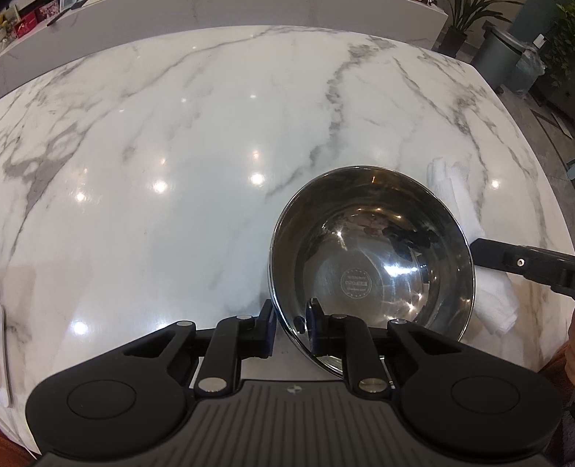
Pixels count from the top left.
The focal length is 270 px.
What distance is point 423,135 from the camera at (cm)? Just the number. 26.8
Depth of point 423,77 minus depth of point 251,79 (cm)? Just the number. 5.5
How far back from the lens is point 169,366 (cm)? Just the number. 6.5
What depth would a depth sensor at the camera report for point 396,211 (cm)? Just the number. 18.4
how far apart point 396,211 and point 169,366
Measure in cm. Just the number. 17.0
How far away does point 260,18 sit from the point where this was shot (cm)? Just the number. 93.3
